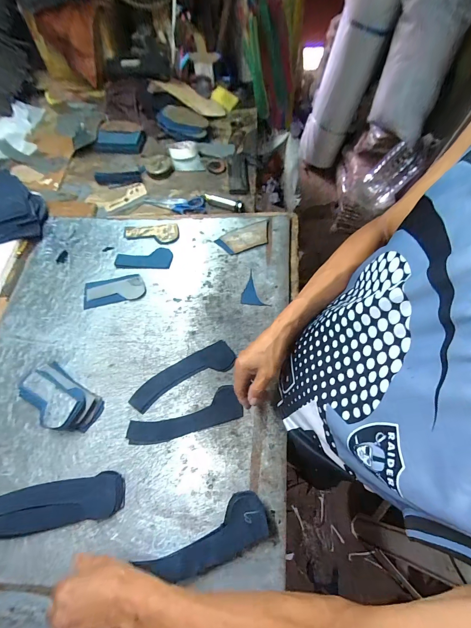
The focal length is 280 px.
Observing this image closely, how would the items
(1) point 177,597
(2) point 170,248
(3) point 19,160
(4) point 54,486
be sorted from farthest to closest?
(3) point 19,160, (2) point 170,248, (4) point 54,486, (1) point 177,597

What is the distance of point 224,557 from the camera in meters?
0.380

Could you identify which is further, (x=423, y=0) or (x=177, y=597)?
(x=423, y=0)

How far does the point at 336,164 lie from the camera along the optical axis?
2207 millimetres

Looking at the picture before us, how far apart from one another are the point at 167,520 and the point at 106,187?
0.865 meters

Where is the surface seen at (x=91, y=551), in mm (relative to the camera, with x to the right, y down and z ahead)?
(-223, 377, 417)

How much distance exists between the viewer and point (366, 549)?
100.3cm

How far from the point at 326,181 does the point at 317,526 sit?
220.3 centimetres

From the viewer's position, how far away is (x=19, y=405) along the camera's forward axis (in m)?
0.561

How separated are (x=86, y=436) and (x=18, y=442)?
0.400 ft

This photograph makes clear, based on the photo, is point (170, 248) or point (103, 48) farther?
point (103, 48)

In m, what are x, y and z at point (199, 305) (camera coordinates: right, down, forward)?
(-0.073, -0.010, 0.624)

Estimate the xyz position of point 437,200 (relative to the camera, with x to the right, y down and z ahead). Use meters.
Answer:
(0.168, -0.091, 0.226)

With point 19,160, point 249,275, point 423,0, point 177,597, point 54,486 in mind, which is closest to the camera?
point 177,597

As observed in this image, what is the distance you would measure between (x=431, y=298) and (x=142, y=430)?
1.605 feet

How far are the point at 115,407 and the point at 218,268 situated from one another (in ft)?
1.187

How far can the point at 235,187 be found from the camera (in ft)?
2.694

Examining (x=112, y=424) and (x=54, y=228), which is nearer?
(x=112, y=424)

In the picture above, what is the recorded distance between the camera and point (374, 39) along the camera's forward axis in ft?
5.333

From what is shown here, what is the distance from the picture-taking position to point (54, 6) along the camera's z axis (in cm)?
96.1

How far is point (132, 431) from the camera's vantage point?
50.1 centimetres

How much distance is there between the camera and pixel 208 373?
54.1cm

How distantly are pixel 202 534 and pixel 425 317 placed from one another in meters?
0.450
